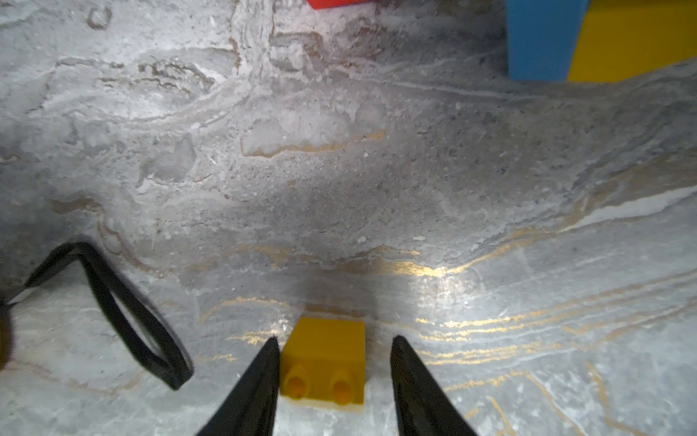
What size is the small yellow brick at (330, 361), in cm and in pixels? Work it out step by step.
Physical span ≈ 3.1 cm
Edges: (280, 358), (365, 364)
Span in pixels = √((365 - 280)² + (364 - 358)²) = 85 px
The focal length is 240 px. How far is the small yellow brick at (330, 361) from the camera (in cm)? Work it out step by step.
Distance = focal length × physical span / span in pixels = 240 × 3.1 / 85 = 8.8 cm
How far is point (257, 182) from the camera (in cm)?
11.9
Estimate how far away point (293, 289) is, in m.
0.119
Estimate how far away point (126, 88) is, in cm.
12.4
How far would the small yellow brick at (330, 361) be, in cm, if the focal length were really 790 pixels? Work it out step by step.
Distance = focal length × physical span / span in pixels = 790 × 3.1 / 85 = 28.8 cm
